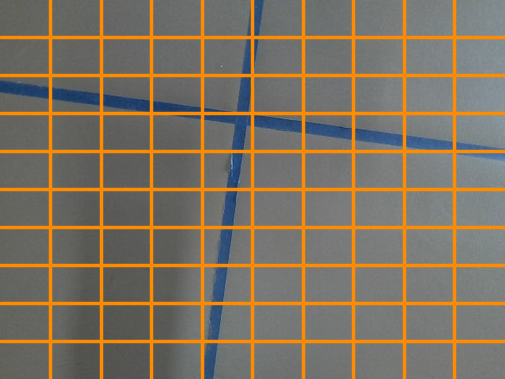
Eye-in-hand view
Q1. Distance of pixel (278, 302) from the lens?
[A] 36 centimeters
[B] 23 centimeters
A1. [A] 36 centimeters

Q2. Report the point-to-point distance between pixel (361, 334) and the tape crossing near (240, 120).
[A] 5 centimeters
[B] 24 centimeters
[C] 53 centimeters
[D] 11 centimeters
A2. [B] 24 centimeters

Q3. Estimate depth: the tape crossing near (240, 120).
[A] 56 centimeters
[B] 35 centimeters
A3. [B] 35 centimeters

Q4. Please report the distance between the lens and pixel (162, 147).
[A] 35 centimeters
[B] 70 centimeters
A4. [A] 35 centimeters

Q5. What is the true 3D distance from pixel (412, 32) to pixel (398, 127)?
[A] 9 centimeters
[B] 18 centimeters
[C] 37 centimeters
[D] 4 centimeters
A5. [A] 9 centimeters

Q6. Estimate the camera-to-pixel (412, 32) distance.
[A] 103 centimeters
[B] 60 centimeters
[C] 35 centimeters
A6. [C] 35 centimeters

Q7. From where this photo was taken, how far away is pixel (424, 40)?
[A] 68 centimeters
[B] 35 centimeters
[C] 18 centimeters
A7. [B] 35 centimeters

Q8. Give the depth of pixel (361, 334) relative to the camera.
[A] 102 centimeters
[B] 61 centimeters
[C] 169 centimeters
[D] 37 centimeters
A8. [D] 37 centimeters

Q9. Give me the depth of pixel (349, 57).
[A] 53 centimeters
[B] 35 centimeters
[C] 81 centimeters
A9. [B] 35 centimeters

